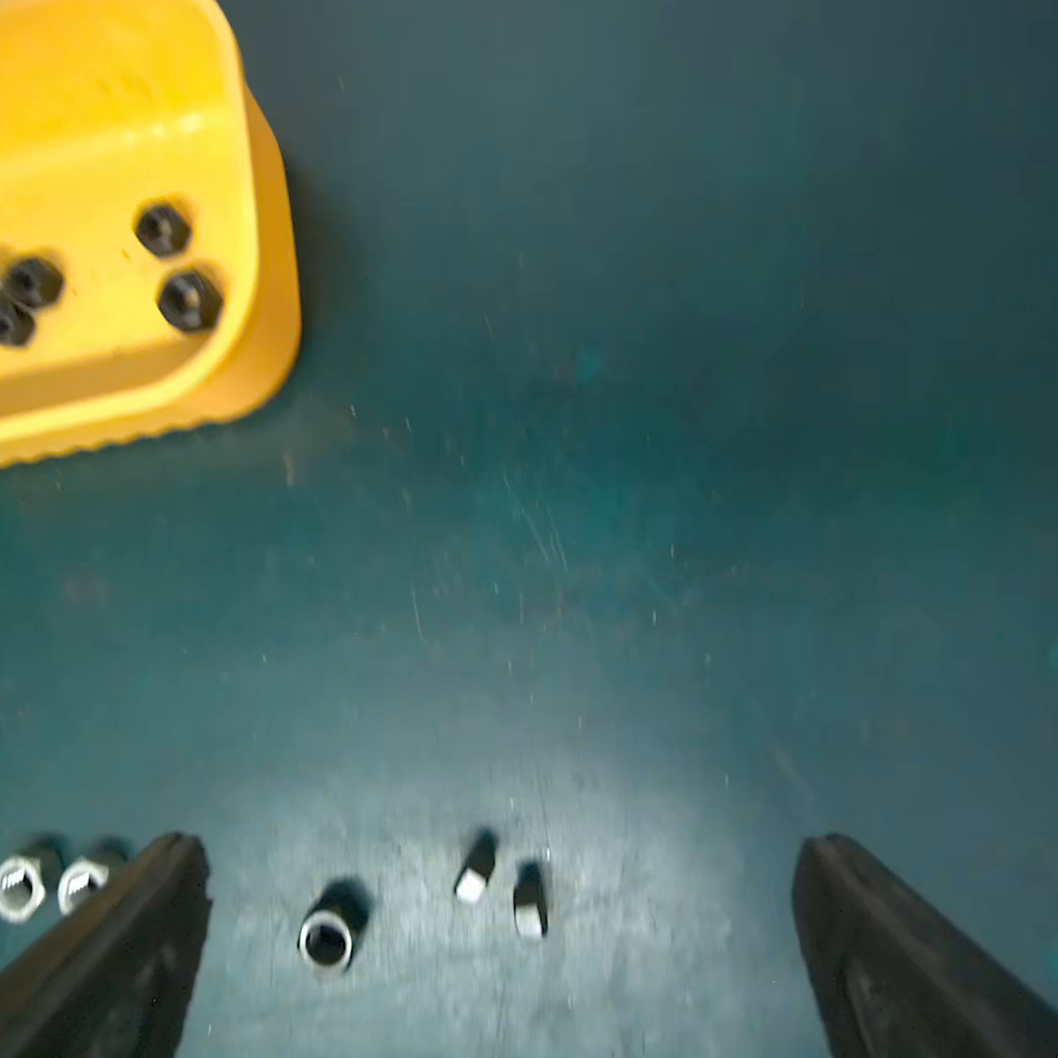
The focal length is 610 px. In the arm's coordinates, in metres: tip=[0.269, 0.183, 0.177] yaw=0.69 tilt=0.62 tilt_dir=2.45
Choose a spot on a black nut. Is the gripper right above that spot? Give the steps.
Black nut: at (327, 938)
Spot straight below the gripper: (541, 717)
Gap right in the picture: about -0.088 m
Gap up in the picture: about -0.084 m
Picture right, in the arm's axes = (cos(yaw), sin(yaw)) = (cos(0.69), sin(0.69)) = (0.771, 0.637)
Picture up, in the arm's axes = (-sin(yaw), cos(yaw)) = (-0.637, 0.771)
Move = gap right * picture right + gap up * picture up = -0.088 * (0.771, 0.637) + (-0.084) * (-0.637, 0.771) = (-0.014, -0.121) m
New position = tip + move = (0.269, 0.183) + (-0.014, -0.121) = (0.255, 0.062) m
Length of the move = sqrt((-0.014)^2 + (-0.121)^2) = 0.122 m
Lined up (within 0.02 m)? 0.122 >= 0.02, so no
